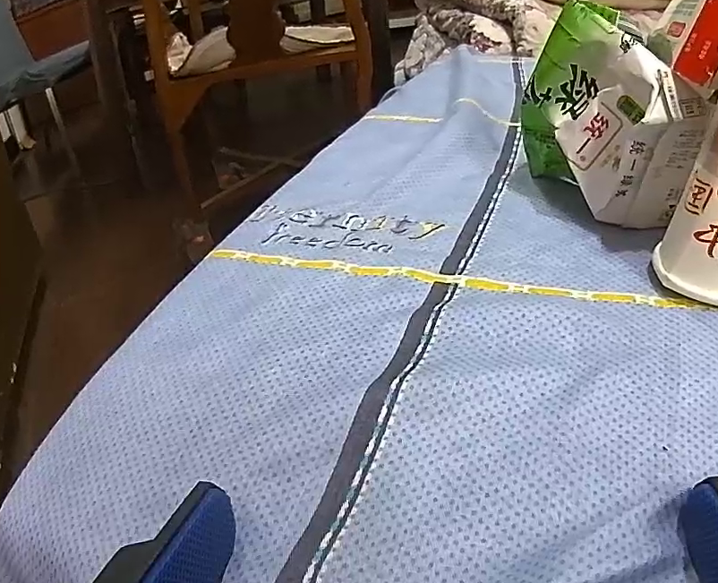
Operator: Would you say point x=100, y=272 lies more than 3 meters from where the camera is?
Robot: No.
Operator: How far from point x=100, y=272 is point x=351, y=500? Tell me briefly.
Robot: Looks like 1.334 meters.
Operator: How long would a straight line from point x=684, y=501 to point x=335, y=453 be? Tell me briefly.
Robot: About 0.083 meters, straight-line.
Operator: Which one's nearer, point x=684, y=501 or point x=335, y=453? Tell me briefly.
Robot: Point x=684, y=501, by the look of it.
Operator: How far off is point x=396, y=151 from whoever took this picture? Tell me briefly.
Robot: Somewhere near 0.281 meters.
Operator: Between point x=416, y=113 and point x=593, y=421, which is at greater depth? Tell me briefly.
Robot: Point x=416, y=113, I'd say.
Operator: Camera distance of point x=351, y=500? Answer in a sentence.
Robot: I'd say 0.118 meters.
